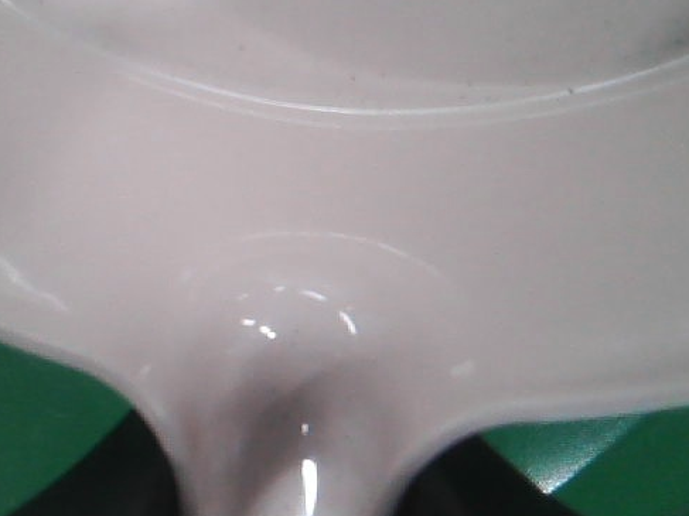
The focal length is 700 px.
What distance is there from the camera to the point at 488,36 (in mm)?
108

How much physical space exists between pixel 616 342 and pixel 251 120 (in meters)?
0.07

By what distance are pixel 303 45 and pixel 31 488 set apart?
0.659ft

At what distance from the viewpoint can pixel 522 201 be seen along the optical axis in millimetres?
109

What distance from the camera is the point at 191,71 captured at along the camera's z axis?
4.34 inches

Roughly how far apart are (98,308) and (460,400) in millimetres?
56

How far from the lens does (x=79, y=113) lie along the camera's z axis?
10.7 centimetres

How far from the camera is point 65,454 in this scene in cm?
22.6

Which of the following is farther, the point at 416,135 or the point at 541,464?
the point at 541,464

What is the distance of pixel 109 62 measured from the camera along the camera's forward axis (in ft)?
0.36

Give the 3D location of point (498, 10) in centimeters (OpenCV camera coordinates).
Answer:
(2.3, -3.7, 10.6)

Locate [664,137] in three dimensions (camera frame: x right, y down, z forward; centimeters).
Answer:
(4.7, -1.8, 10.8)

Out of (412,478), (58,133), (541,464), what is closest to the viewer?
(412,478)

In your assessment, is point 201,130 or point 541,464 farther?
point 541,464

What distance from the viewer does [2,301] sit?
12.3 cm

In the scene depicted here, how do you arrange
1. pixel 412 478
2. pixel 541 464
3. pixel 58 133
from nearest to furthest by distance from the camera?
pixel 412 478, pixel 58 133, pixel 541 464

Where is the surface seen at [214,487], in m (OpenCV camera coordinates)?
(-0.017, 0.029, 0.091)

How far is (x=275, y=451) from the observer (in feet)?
0.31

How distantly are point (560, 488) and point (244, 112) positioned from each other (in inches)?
5.47

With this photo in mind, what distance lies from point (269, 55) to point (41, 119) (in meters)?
0.04

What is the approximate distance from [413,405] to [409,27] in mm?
56

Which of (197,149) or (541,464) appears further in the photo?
(541,464)

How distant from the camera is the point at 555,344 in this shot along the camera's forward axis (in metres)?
0.11
